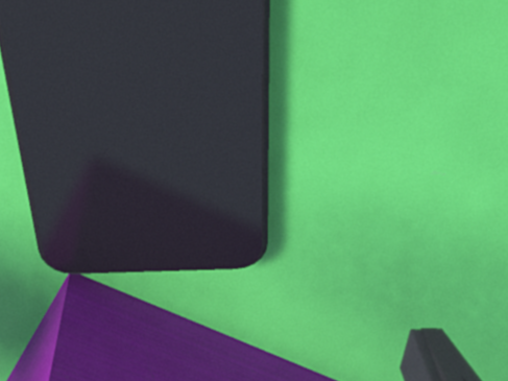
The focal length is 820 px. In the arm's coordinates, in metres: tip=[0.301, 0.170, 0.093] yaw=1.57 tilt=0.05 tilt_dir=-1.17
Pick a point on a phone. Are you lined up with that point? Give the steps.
Phone: pixel (140, 111)
Where the gripper would land: (153, 97)
Gap right in the image ~ -0.003 m
Gap up in the image ~ -0.004 m
Image right, in the arm's axes = (cos(yaw), sin(yaw)) = (cos(1.57), sin(1.57)) = (0.001, 1.000)
Image up, in the arm's axes = (-sin(yaw), cos(yaw)) = (-1.000, 0.001)
Move = gap right * image right + gap up * image up = -0.003 * (0.001, 1.000) + (-0.004) * (-1.000, 0.001) = (0.004, -0.003) m
New position = tip + move = (0.301, 0.170) + (0.004, -0.003) = (0.305, 0.167) m
Length of the move = sqrt(0.004**2 + (-0.003)**2) = 0.005 m
Lined up (within 0.02 m)? 0.005 < 0.02, so yes
